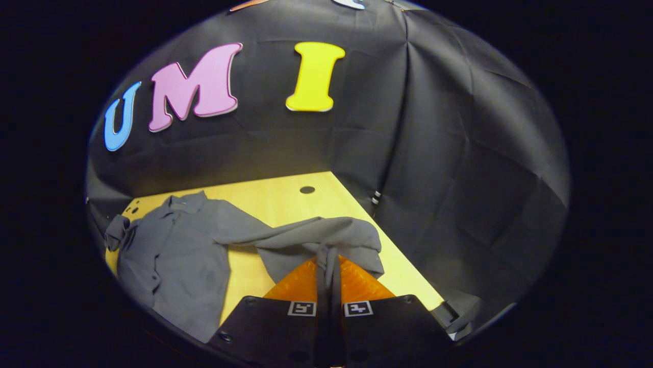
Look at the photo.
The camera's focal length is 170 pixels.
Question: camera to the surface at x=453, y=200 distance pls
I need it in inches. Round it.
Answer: 19 inches

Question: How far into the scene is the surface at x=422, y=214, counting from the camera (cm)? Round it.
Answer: 59 centimetres

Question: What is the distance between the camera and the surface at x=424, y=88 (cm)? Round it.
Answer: 47 centimetres

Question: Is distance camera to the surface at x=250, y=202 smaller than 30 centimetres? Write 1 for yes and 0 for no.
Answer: 0

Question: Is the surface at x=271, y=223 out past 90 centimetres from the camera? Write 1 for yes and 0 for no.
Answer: 0

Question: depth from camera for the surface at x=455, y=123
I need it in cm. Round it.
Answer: 42 centimetres

